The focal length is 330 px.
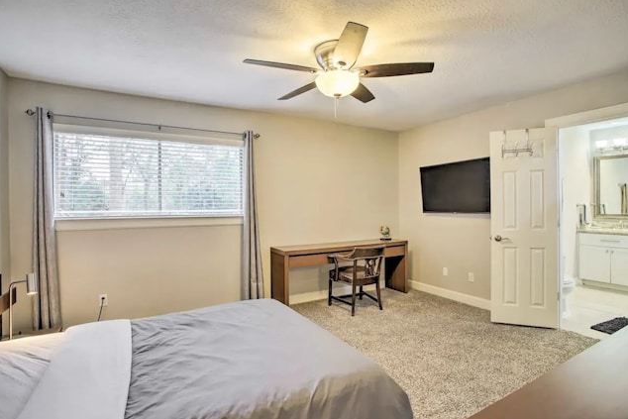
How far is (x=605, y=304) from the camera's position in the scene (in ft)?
13.5

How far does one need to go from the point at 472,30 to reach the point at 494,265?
246 centimetres

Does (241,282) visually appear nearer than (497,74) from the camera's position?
No

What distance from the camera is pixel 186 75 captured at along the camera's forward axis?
9.64ft

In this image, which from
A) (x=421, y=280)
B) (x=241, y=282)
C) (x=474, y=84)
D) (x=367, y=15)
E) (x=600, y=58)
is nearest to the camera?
(x=367, y=15)

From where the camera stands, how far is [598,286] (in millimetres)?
4883

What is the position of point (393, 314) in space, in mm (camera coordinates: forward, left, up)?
(3804, -910, -1200)

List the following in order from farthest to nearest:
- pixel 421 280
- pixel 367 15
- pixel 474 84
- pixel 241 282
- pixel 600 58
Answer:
pixel 421 280
pixel 241 282
pixel 474 84
pixel 600 58
pixel 367 15

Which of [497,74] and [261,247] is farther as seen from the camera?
[261,247]

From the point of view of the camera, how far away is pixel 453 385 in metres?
2.30

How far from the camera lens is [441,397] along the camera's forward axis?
7.09 ft

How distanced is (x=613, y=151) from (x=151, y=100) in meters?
6.28

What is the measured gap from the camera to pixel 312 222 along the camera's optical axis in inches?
176

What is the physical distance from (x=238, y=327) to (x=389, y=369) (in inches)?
52.5

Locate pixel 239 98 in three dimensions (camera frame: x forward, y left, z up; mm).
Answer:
(3555, 798, 1183)

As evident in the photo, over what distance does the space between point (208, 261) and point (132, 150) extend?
1.42 meters

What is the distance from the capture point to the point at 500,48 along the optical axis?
7.99 ft

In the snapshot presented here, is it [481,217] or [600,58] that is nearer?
[600,58]

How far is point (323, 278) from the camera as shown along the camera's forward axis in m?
4.51

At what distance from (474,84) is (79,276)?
13.8 ft

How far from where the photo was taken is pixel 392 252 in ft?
15.0

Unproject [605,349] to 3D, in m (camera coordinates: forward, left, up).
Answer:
(1.05, -0.92, -0.44)

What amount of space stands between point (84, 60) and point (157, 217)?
1.55 meters
